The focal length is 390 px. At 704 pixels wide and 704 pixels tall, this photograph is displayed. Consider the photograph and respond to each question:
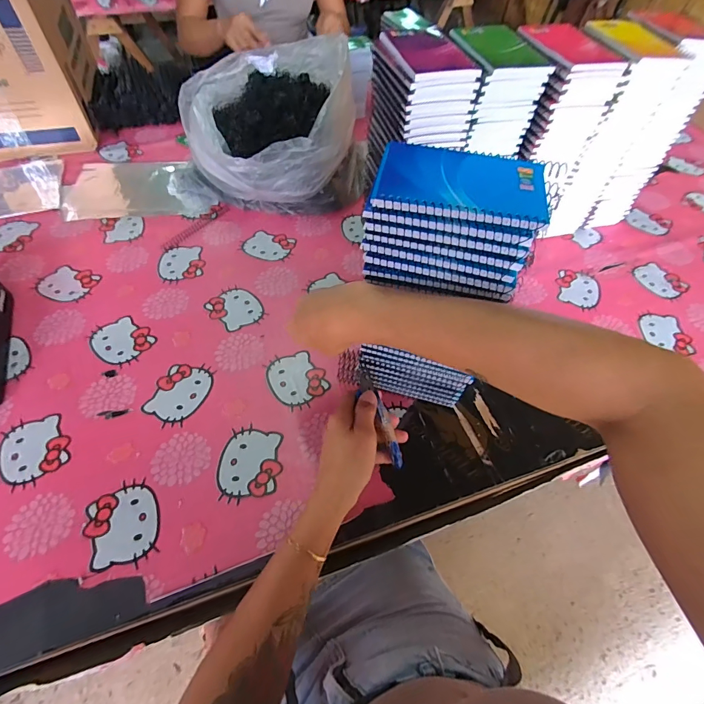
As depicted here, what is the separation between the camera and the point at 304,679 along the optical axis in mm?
472

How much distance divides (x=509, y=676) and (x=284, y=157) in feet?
2.505

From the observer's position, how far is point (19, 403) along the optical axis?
49.6 cm

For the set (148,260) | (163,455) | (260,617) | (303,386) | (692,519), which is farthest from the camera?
(148,260)

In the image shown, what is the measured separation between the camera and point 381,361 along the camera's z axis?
0.467 m

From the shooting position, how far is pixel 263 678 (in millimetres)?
311

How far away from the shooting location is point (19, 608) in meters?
0.371

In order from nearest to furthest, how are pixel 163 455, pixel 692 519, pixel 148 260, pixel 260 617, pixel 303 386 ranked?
pixel 692 519 → pixel 260 617 → pixel 163 455 → pixel 303 386 → pixel 148 260

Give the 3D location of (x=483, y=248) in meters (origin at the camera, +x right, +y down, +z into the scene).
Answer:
(0.103, -0.081, 0.304)

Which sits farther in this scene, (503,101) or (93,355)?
(93,355)

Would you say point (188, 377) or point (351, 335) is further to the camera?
point (188, 377)

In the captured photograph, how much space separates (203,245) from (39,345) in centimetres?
28.6

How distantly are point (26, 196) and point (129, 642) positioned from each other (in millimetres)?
943

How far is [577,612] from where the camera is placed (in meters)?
1.175

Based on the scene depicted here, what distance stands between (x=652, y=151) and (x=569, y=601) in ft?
4.075

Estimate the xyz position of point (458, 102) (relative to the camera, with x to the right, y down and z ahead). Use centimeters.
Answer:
(12.9, -30.0, 46.6)

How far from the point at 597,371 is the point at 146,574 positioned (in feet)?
1.465

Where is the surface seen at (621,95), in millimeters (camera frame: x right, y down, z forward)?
(356, -339, 511)

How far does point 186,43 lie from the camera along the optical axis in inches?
41.04

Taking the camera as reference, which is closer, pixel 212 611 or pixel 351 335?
pixel 351 335

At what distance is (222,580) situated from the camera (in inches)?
15.46

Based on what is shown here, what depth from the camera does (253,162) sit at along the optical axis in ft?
2.086

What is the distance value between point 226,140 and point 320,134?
18.0 centimetres
